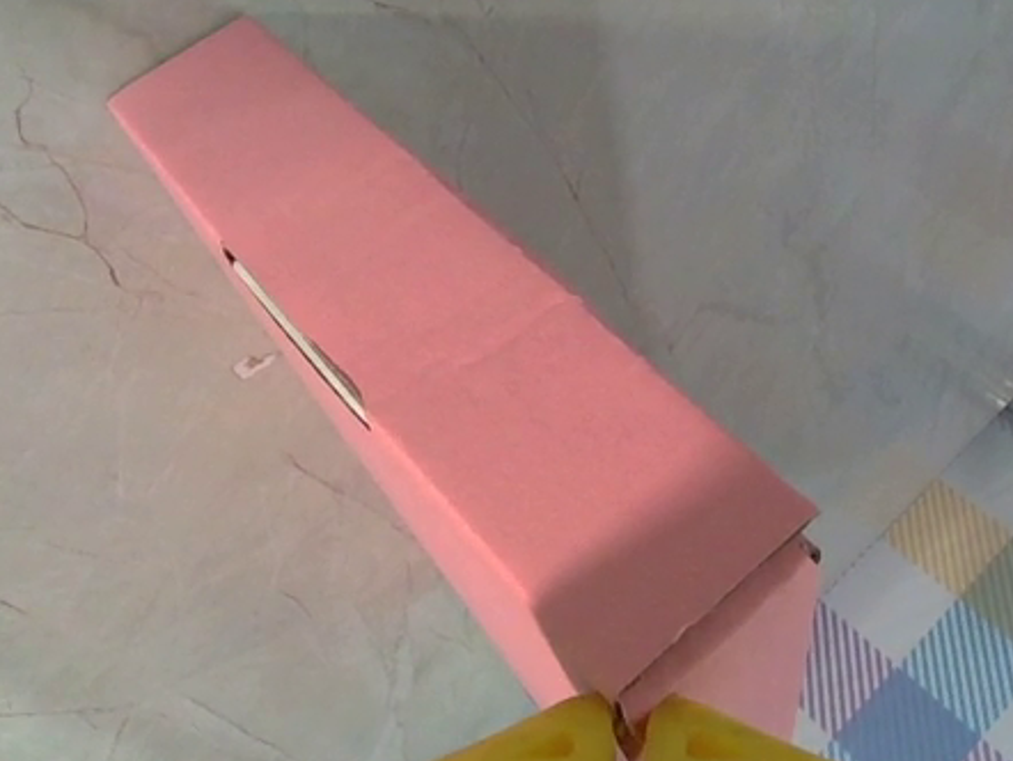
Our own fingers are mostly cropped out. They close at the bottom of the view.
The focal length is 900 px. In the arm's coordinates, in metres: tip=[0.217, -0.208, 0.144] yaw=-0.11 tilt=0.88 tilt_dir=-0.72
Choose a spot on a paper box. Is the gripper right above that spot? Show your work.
Paper box: pixel (473, 383)
Going straight down, the gripper lands at: (452, 572)
Offset right in the image ≈ 0.013 m
Offset up in the image ≈ 0.016 m
Image right, in the arm's axes = (cos(yaw), sin(yaw)) = (cos(-0.11), sin(-0.11)) = (0.994, -0.110)
Image up, in the arm's axes = (-sin(yaw), cos(yaw)) = (0.110, 0.994)
Move = offset right · image right + offset up · image up = 0.013 · (0.994, -0.110) + 0.016 · (0.110, 0.994) = (0.015, 0.014) m
Target = tip + move = (0.217, -0.208) + (0.015, 0.014) = (0.232, -0.194) m
Distance to move = √(0.015² + 0.014²) = 0.021 m
Lined up (within 0.02 m)? 0.021 ≥ 0.02, so no
